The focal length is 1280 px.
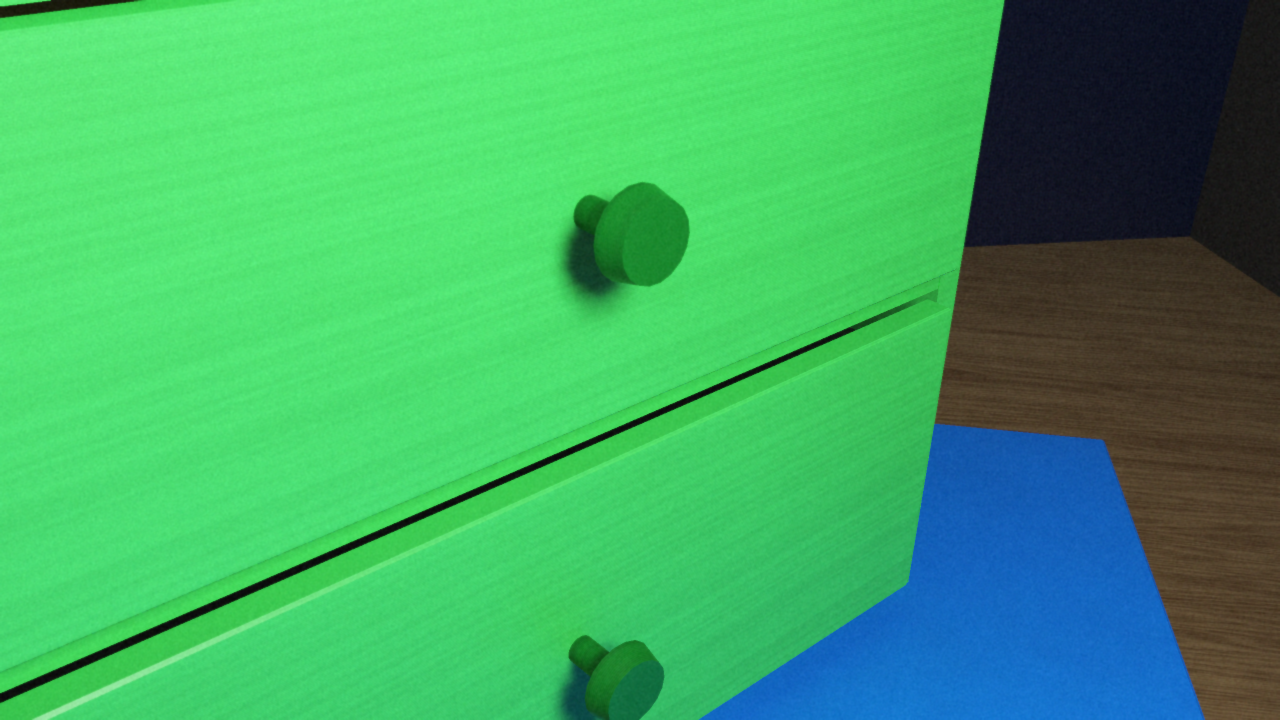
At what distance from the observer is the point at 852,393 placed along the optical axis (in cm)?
48.0

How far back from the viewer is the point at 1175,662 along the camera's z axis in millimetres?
555

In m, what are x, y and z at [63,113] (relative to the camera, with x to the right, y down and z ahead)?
(-0.111, -0.047, 0.247)

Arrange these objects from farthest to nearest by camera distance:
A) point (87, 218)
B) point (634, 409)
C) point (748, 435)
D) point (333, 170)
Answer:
point (748, 435) > point (634, 409) > point (333, 170) > point (87, 218)

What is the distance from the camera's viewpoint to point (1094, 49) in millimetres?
2972

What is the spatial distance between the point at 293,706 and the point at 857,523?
253 mm

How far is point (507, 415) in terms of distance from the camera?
14.16 inches

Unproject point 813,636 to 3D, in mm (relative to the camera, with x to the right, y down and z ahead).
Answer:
(72, 114, 530)

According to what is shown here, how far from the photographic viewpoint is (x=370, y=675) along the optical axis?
361 mm

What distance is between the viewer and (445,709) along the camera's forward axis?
1.274ft

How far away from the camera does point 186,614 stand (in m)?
0.534

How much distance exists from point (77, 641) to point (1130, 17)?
120.25 inches

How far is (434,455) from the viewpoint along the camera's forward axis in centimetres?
34.6

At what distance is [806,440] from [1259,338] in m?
2.614

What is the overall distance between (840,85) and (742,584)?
0.611 feet

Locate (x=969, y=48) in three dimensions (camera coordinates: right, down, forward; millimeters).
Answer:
(115, -109, 448)

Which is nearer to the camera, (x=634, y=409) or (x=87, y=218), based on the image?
(x=87, y=218)

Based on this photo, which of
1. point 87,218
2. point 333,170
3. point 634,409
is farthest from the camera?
point 634,409

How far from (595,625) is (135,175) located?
0.224m

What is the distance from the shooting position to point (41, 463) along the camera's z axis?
0.886 feet

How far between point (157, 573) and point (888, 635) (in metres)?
0.352

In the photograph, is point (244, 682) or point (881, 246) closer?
point (244, 682)
